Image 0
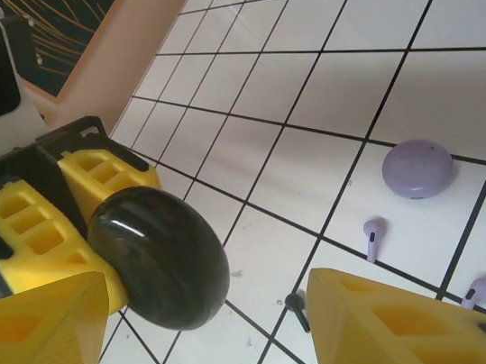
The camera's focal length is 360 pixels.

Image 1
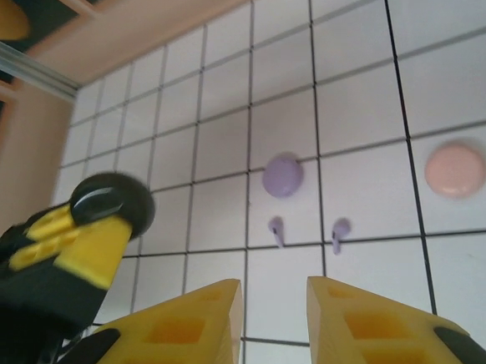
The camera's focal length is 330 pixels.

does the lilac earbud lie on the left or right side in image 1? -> Right
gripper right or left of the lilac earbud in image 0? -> Left
